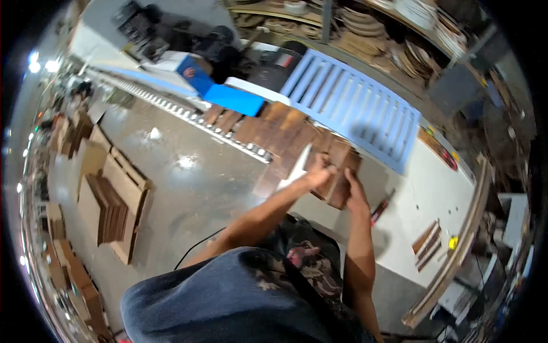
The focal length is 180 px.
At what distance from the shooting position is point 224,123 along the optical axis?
2.113ft

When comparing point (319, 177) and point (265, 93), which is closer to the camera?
point (319, 177)

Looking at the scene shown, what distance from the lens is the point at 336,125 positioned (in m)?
0.634

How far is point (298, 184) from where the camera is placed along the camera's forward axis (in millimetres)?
460

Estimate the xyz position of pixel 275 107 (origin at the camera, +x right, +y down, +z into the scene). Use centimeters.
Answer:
(0.7, -26.0, 60.4)

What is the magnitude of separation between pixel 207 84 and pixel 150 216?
1.638 meters

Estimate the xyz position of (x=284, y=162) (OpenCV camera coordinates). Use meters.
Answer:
(0.036, -0.060, 0.615)

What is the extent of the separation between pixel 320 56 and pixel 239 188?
1203 millimetres

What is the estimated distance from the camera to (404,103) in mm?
570

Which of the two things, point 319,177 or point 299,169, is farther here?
point 299,169

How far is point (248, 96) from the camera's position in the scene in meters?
0.567

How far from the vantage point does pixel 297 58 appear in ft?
2.319

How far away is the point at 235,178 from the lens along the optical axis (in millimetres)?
1530

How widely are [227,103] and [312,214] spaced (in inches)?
20.36

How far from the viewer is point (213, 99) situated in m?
0.609

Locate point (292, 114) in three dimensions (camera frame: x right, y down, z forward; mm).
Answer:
(66, -229, 595)

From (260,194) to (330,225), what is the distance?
29.8 centimetres

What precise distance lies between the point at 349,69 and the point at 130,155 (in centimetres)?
283.8

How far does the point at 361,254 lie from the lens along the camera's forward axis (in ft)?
1.296

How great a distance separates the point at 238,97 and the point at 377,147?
22.23 inches
